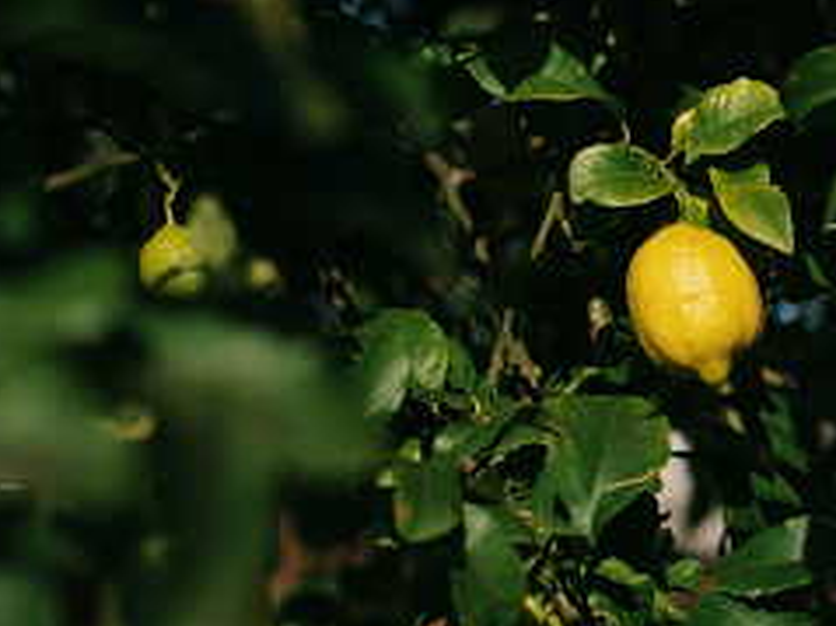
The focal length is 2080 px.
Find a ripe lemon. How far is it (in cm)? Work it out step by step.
Pixel: (694, 302)
Edge pixels: (666, 229), (722, 382)
Span in pixels = √((722 - 666)² + (382 - 229)²) = 163 px
Physical span ≈ 9.2 cm
Distance from the camera = focal length × physical span / span in pixels = 2080 × 9.2 / 163 = 117.4 cm
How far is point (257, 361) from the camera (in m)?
0.728
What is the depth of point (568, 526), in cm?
113.7
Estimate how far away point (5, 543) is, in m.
0.739
